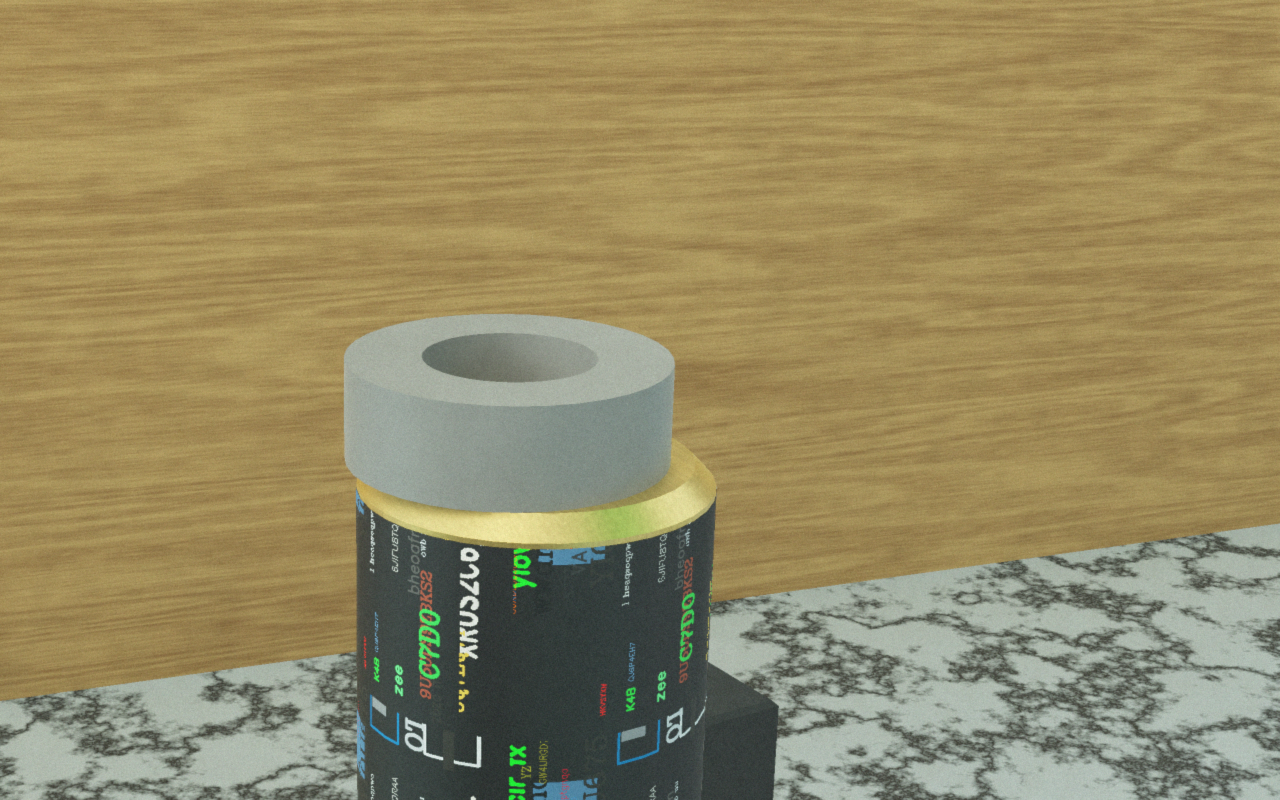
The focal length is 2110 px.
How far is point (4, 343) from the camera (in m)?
2.85
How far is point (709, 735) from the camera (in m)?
1.44
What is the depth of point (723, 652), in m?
3.25
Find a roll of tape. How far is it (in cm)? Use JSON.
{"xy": [508, 425], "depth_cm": 35.4}
